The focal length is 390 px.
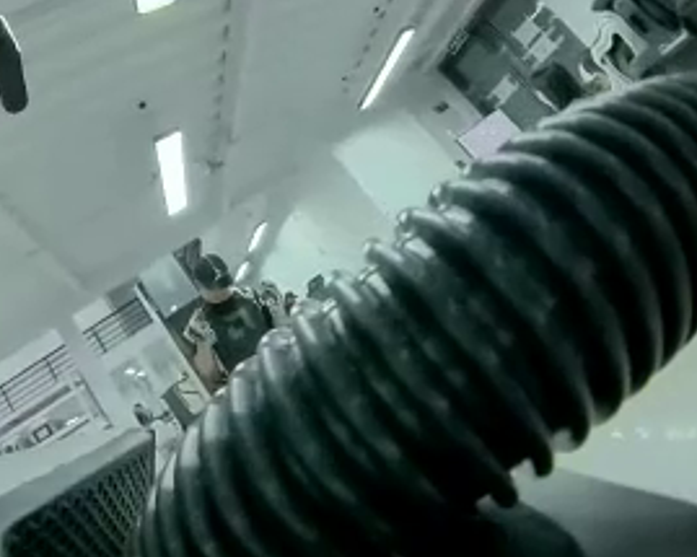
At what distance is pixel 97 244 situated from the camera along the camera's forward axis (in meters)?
3.48

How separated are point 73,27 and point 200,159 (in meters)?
2.19

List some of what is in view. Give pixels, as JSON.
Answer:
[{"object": "hose", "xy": [550, 283]}]

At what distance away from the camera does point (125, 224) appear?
3602mm

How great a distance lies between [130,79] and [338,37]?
221.2 centimetres

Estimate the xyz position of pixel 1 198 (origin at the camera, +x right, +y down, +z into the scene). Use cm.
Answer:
(-237.2, -52.6, 200.7)

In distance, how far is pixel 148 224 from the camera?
3967 mm

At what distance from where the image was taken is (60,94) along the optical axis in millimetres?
1764

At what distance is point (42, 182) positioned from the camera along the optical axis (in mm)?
2217

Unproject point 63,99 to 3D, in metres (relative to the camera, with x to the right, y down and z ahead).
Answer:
(-1.676, -1.076, 1.803)

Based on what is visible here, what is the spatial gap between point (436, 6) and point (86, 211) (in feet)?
13.86

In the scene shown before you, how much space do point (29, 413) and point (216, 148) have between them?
355.6cm

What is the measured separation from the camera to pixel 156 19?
184.7cm

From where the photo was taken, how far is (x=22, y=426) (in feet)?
10.59

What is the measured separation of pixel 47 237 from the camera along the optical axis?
2.78 metres
